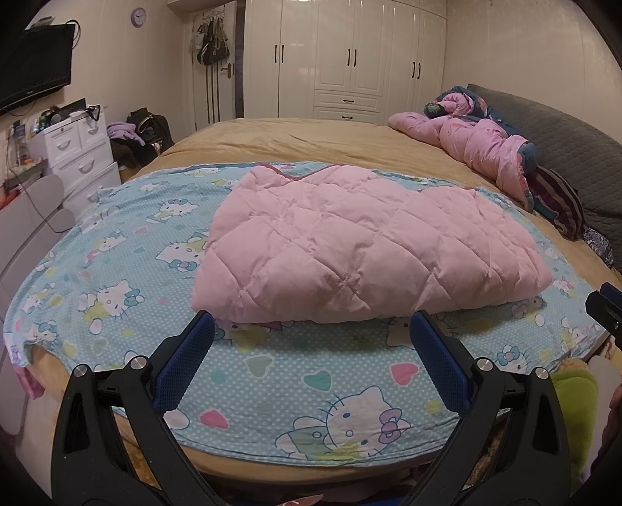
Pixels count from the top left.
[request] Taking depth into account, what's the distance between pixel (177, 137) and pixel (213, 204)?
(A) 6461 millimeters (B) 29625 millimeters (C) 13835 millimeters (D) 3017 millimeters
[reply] (D)
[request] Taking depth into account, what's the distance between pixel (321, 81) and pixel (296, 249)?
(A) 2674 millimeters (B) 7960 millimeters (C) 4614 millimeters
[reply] (A)
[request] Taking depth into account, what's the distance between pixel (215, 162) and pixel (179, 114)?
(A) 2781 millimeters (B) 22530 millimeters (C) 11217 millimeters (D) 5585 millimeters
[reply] (A)
